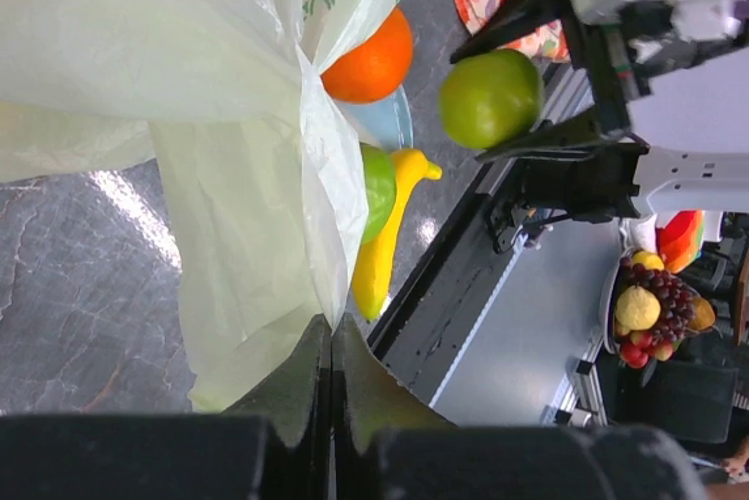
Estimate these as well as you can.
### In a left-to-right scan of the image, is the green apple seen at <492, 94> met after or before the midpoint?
After

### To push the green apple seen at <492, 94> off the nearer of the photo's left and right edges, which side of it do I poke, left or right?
Left

